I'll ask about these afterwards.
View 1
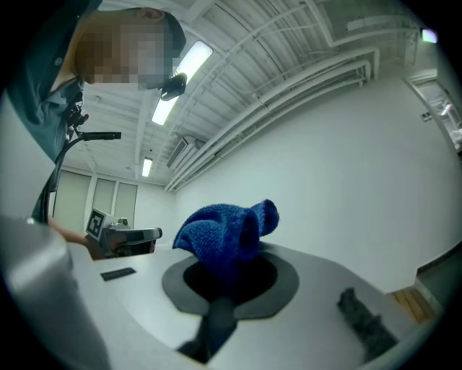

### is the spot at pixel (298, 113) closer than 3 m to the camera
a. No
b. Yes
b

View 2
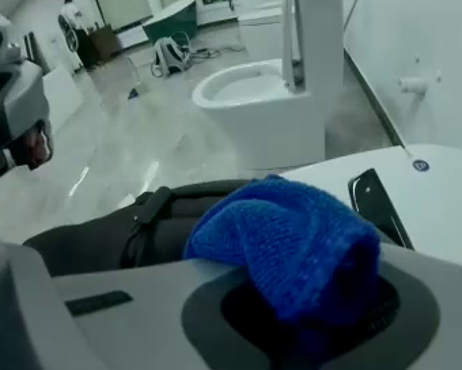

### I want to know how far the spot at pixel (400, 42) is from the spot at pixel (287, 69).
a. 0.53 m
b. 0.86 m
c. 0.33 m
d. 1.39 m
a

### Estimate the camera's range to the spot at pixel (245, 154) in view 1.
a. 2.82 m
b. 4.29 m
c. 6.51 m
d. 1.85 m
d

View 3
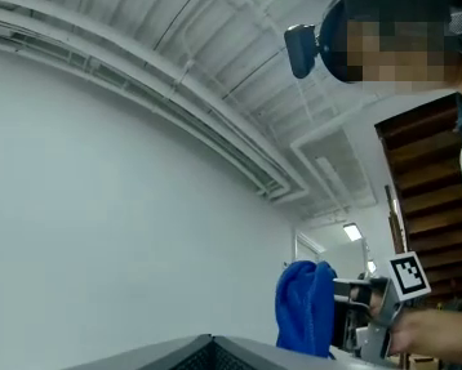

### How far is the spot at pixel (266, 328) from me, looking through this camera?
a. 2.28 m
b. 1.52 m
b

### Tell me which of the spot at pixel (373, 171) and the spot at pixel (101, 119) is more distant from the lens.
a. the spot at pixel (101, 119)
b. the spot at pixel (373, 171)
b

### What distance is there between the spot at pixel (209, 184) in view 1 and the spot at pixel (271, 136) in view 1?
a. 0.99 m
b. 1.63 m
b

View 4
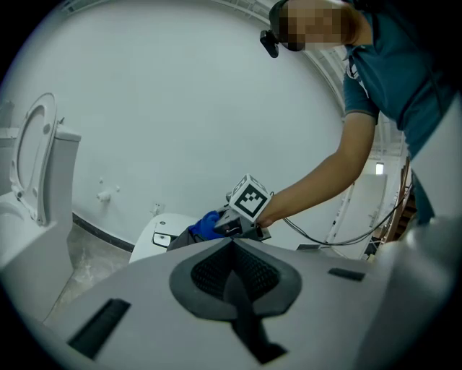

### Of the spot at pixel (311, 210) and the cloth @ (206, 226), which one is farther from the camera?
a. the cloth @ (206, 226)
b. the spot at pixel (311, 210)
b

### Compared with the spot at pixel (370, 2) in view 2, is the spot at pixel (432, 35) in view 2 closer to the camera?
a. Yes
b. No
a

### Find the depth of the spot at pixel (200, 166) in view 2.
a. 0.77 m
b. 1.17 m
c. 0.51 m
b

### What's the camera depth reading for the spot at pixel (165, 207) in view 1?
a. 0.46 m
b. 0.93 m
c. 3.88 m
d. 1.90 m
c

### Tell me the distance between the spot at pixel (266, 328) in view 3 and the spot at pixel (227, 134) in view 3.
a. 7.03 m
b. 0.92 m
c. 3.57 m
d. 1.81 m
d

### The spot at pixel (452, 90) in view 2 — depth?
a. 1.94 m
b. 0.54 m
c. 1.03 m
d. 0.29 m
d

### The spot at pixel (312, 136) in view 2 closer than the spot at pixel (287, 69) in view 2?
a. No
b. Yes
a

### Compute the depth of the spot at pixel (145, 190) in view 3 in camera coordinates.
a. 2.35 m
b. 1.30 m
b

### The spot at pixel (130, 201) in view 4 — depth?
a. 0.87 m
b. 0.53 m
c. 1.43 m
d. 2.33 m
b

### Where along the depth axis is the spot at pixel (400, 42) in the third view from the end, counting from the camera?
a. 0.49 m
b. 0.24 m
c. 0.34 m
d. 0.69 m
a

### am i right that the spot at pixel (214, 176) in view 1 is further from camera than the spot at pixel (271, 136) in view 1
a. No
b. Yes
b

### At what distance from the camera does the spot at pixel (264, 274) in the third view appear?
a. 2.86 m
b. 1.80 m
b

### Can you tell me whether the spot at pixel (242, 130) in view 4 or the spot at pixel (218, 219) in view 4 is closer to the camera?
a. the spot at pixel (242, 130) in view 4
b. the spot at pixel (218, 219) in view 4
b

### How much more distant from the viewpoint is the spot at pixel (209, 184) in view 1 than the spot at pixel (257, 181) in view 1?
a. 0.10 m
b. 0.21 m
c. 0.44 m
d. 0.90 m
d

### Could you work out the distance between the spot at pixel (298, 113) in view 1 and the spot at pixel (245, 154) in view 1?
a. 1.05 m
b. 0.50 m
a

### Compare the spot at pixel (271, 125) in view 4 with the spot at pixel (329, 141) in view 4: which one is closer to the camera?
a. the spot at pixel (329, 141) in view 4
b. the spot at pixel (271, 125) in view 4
b

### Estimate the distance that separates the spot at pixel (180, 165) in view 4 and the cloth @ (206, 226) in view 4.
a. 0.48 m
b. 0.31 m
a

